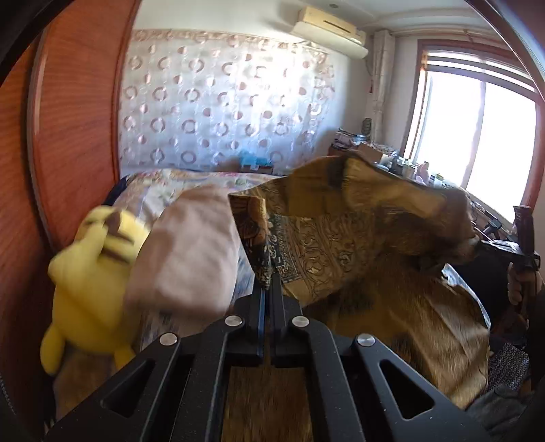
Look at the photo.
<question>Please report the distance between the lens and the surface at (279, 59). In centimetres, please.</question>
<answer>158 cm</answer>
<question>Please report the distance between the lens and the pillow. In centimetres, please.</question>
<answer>26 cm</answer>
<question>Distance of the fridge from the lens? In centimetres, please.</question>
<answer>Fridge not found</answer>
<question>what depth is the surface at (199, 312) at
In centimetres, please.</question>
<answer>22 cm</answer>
